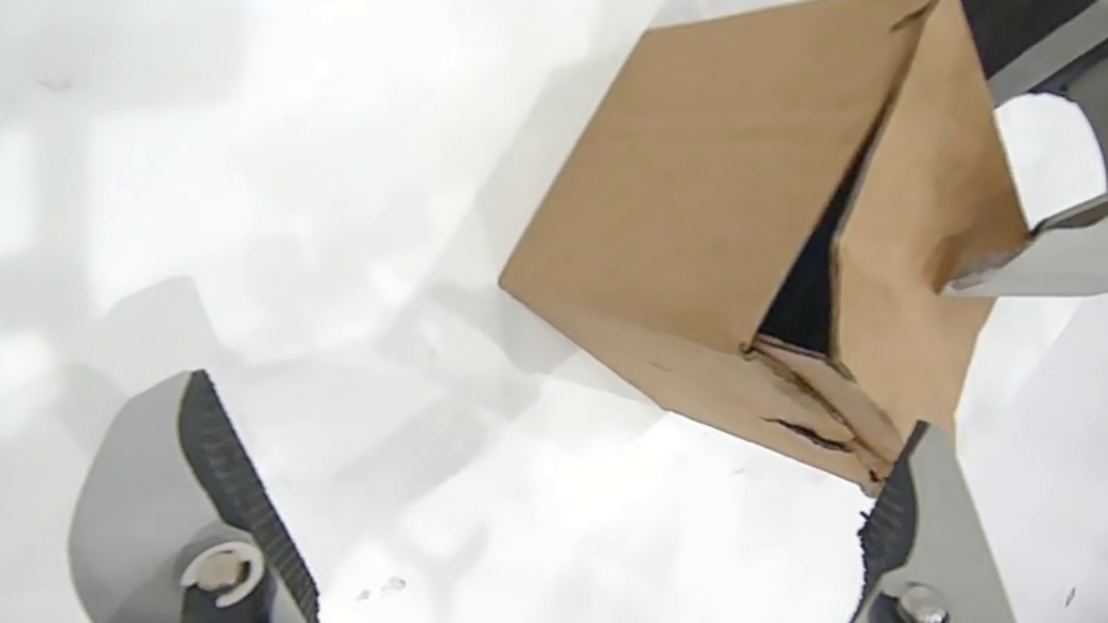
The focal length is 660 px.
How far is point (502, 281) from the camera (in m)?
0.168
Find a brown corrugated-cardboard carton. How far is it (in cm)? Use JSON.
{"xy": [752, 230], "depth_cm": 12.2}
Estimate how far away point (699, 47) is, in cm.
15.1
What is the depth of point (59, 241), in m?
0.113
